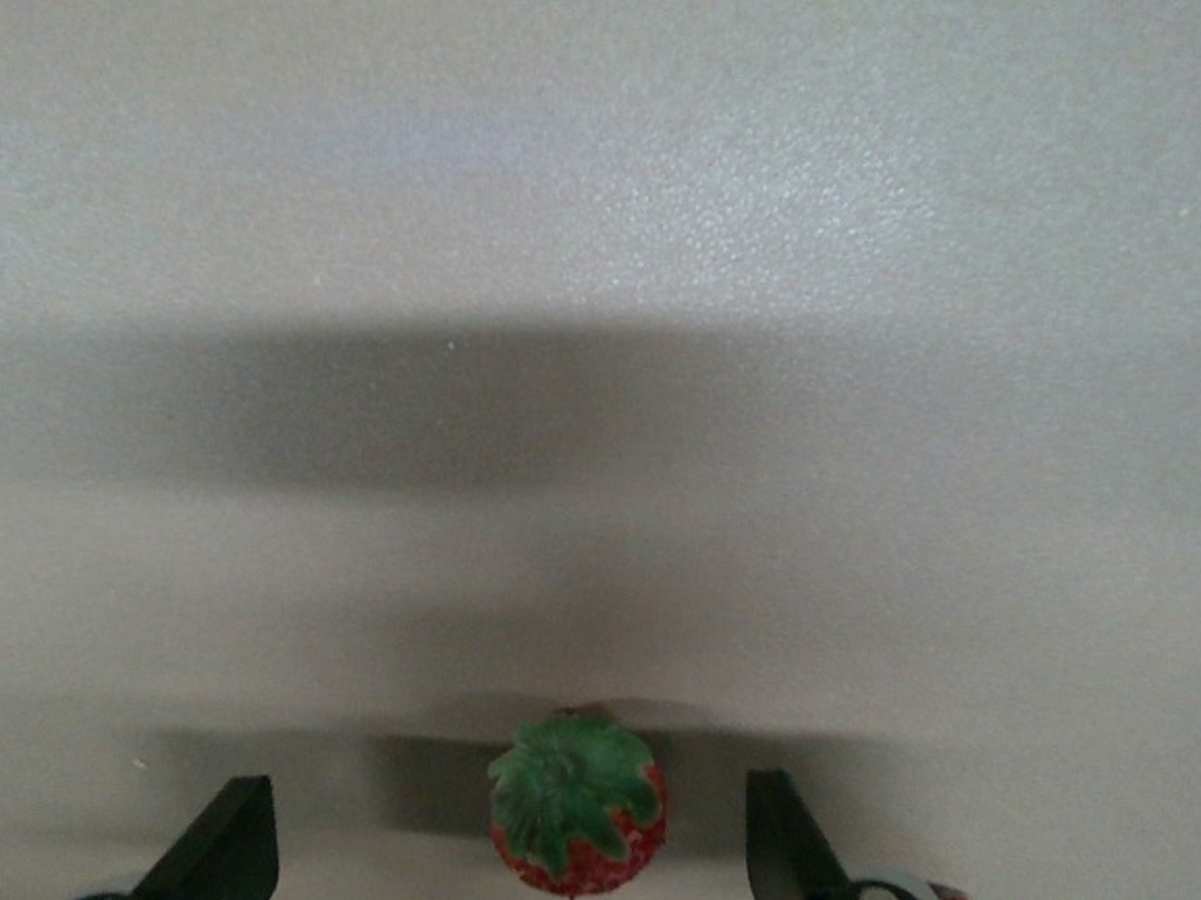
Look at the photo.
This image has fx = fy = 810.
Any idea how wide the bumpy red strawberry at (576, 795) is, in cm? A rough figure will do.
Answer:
3
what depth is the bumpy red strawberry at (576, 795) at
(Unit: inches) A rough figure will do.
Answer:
6
